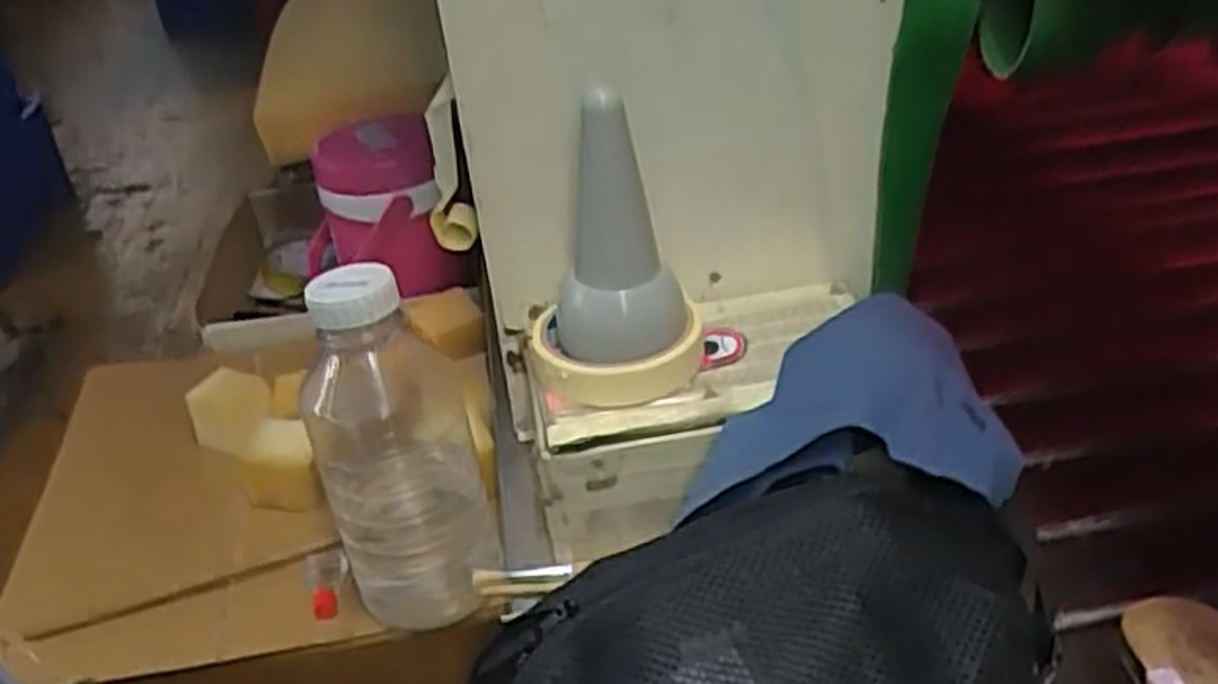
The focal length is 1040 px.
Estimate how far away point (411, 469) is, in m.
0.57
